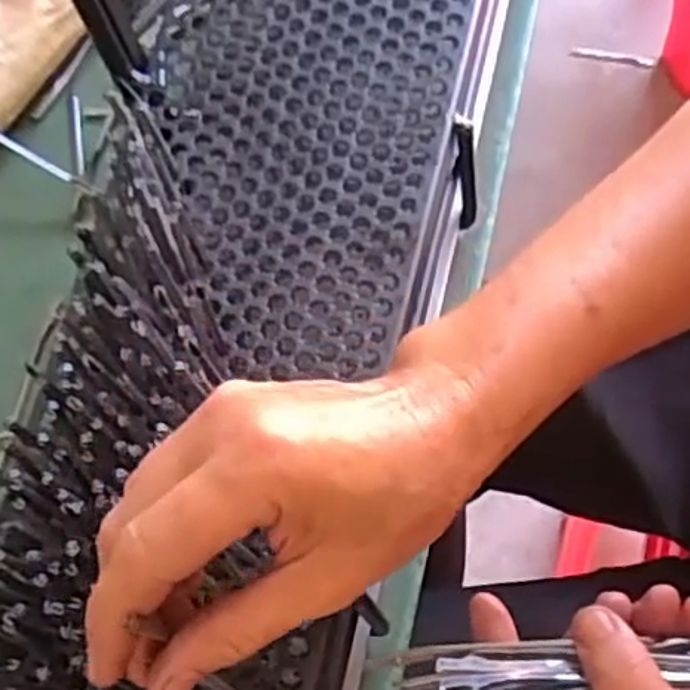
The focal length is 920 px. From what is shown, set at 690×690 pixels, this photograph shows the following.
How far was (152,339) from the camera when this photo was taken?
0.350m

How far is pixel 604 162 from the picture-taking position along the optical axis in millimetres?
1246

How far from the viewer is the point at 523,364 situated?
0.931 feet

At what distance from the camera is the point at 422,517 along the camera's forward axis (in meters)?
0.269

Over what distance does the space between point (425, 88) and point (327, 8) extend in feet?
0.216

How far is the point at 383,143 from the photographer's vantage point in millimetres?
416

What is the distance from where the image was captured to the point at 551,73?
4.260 ft

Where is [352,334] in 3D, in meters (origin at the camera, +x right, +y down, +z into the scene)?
(0.004, -0.002, 0.379)

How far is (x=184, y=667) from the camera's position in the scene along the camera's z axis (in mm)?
256

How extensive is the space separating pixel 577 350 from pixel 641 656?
0.102m

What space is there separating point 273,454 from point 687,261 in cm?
15.9

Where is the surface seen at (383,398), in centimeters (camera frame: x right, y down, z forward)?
(1.2, 1.7, 27.3)

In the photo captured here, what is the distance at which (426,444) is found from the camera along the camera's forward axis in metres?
0.270

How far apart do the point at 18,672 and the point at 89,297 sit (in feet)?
0.462

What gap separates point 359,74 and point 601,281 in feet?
0.602

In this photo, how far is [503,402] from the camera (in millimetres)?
282

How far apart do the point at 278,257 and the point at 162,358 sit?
80 mm

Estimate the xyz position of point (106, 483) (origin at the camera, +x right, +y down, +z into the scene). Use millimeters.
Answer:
(-83, 50, 328)
